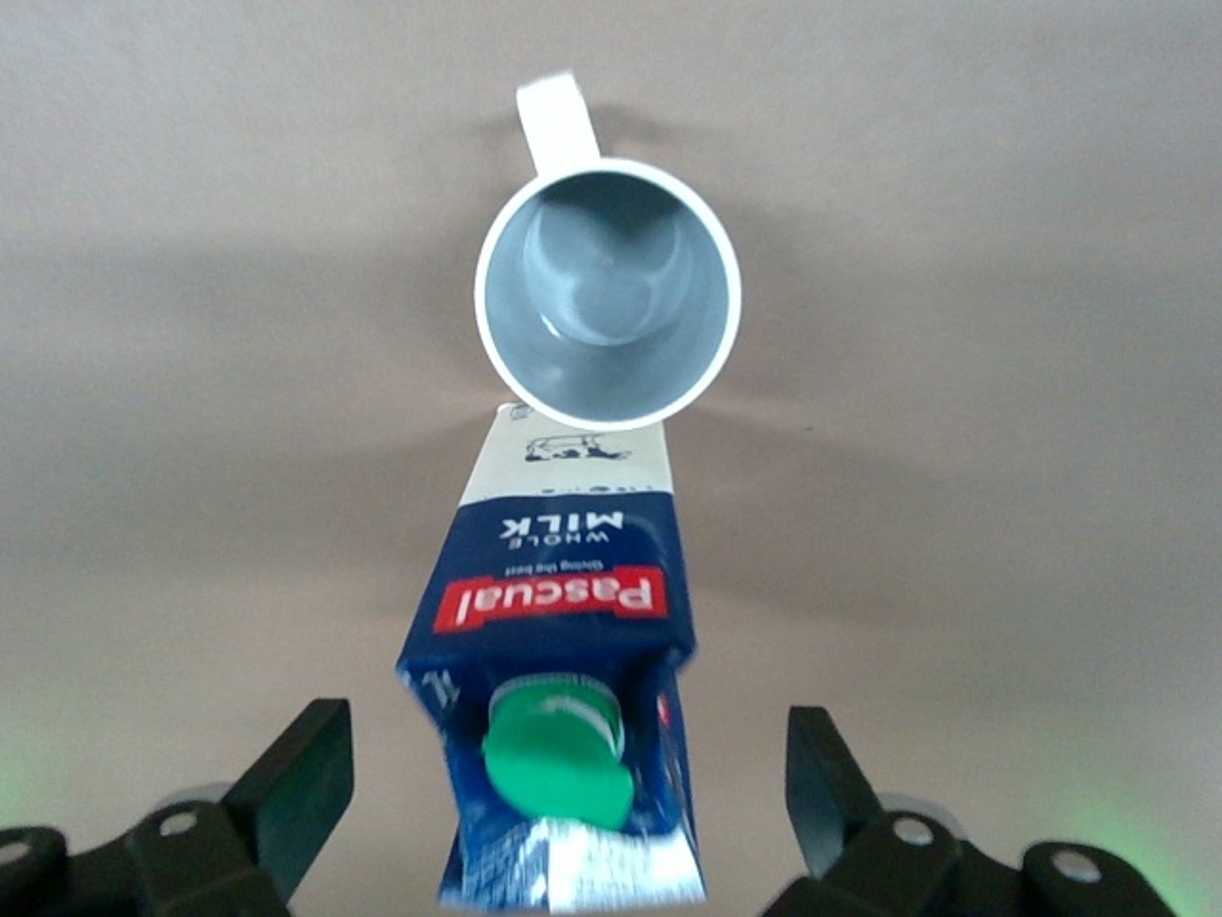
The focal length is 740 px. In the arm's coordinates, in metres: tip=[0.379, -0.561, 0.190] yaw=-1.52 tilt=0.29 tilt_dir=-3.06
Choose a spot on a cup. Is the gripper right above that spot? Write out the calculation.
Cup: at (608, 287)
Where the gripper would land: (570, 746)
Error right in the image ~ 0.010 m
Error up in the image ~ 0.074 m
Image right, in the arm's axes = (cos(yaw), sin(yaw)) = (cos(-1.52), sin(-1.52)) = (0.051, -0.999)
Image up, in the arm's axes = (-sin(yaw), cos(yaw)) = (0.999, 0.051)
Move = error right * image right + error up * image up = 0.010 * (0.051, -0.999) + 0.074 * (0.999, 0.051) = (0.074, -0.006) m
Target = tip + move = (0.379, -0.561) + (0.074, -0.006) = (0.453, -0.567) m
Length of the move = sqrt(0.074**2 + (-0.006)**2) = 0.074 m
Lined up (within 0.02 m)? 0.074 >= 0.02, so no
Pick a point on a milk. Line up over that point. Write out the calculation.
Milk: at (554, 597)
Where the gripper would land: (570, 746)
Error right in the image ~ -0.003 m
Error up in the image ~ 0.030 m
Image right, in the arm's axes = (cos(yaw), sin(yaw)) = (cos(-1.52), sin(-1.52)) = (0.051, -0.999)
Image up, in the arm's axes = (-sin(yaw), cos(yaw)) = (0.999, 0.051)
Move = error right * image right + error up * image up = -0.003 * (0.051, -0.999) + 0.030 * (0.999, 0.051) = (0.030, 0.005) m
Target = tip + move = (0.379, -0.561) + (0.030, 0.005) = (0.409, -0.556) m
Length of the move = sqrt(0.030**2 + 0.005**2) = 0.030 m
Lined up to begin with (within 0.02 m)? 0.030 >= 0.02, so no
